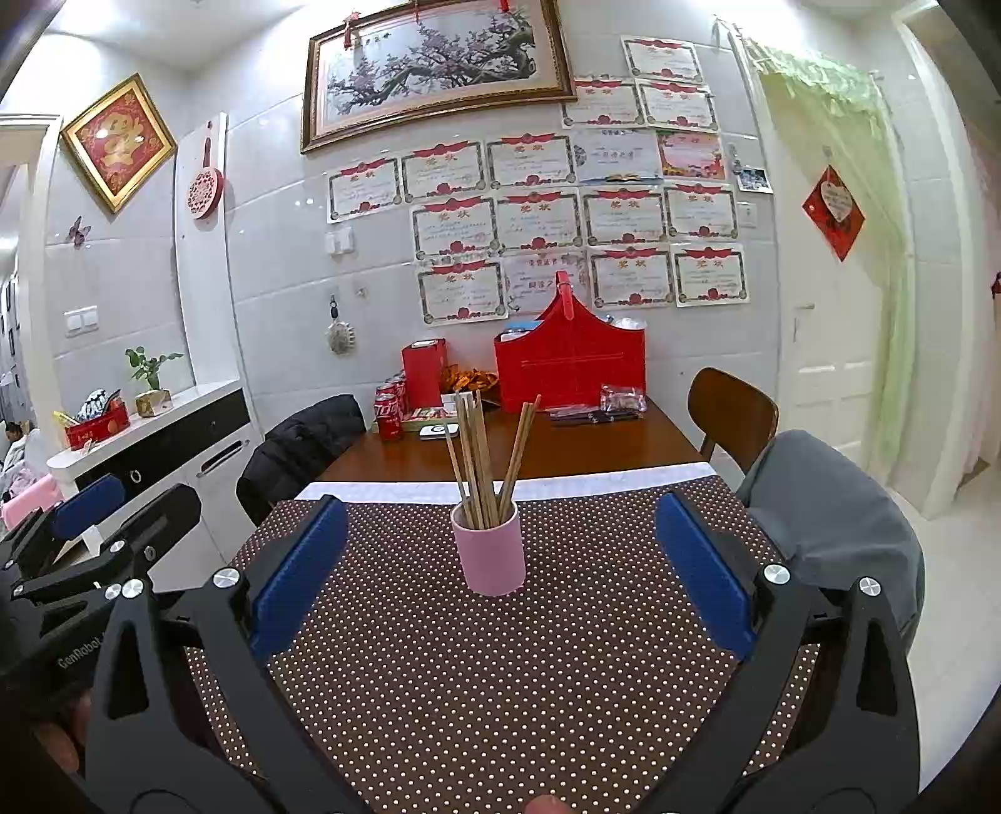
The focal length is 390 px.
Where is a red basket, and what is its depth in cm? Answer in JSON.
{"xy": [575, 354], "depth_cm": 100.8}
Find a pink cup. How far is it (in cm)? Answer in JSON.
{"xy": [492, 555], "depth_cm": 41.2}
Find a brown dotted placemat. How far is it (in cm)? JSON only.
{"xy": [446, 699], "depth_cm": 28.6}
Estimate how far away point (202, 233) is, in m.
1.153
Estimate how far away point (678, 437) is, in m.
0.789
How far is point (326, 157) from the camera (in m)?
1.089
